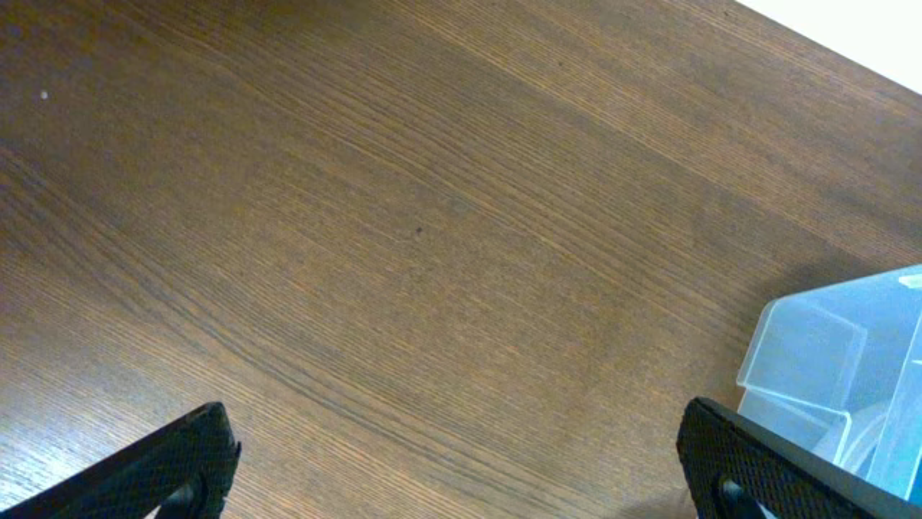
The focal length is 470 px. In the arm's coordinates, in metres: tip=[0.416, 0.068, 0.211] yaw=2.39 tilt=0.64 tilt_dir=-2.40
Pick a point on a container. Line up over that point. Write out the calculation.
Container: at (830, 372)
Where the gripper would land: (440, 369)
Error right in the picture ≈ 0.271 m
Error up in the picture ≈ 0.000 m
Picture right, in the arm's axes = (cos(yaw), sin(yaw)) = (cos(2.39), sin(2.39)) = (-0.731, 0.683)
Picture up, in the arm's axes = (-sin(yaw), cos(yaw)) = (-0.683, -0.731)
Move = error right × picture right + error up × picture up = 0.271 × (-0.731, 0.683) + 0.000 × (-0.683, -0.731) = (-0.198, 0.185) m
Goal = tip + move = (0.416, 0.068) + (-0.198, 0.185) = (0.218, 0.253) m
Length of the move = √((-0.198)² + 0.185²) = 0.271 m
Lined up before moving (within 0.02 m)? 0.271 ≥ 0.02, so no
